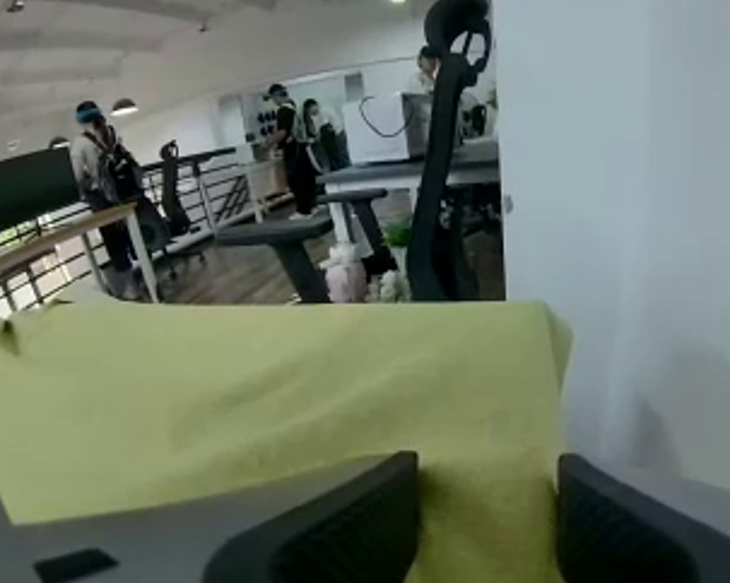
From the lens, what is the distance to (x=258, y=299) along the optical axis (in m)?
2.513

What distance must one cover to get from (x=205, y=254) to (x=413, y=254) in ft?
12.155

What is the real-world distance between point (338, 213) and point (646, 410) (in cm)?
119.4

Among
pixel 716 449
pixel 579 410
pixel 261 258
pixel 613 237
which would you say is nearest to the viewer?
pixel 716 449

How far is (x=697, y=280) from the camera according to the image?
25.9 centimetres

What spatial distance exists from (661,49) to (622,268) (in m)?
0.321

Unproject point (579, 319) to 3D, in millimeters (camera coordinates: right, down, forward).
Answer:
(351, 49, 532)

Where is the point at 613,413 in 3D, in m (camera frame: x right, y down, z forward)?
(0.453, 0.242, 0.560)

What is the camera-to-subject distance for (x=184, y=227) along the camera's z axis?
11.604ft

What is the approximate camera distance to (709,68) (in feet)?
0.628

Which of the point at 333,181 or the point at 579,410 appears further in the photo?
the point at 333,181

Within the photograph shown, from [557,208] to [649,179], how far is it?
0.137 metres

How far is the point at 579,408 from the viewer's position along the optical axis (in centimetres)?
62.3

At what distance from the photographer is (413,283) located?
83.0 centimetres

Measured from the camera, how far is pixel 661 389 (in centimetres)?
35.1

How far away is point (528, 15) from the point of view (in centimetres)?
37.1

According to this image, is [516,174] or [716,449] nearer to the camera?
[716,449]

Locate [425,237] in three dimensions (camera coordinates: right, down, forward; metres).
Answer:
(0.128, -0.119, 0.787)

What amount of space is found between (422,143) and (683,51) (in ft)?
3.885

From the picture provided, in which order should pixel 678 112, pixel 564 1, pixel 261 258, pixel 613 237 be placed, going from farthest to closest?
pixel 261 258
pixel 613 237
pixel 564 1
pixel 678 112

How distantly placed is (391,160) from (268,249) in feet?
8.239

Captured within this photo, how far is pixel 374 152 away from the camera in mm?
1383

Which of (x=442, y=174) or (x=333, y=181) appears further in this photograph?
(x=333, y=181)
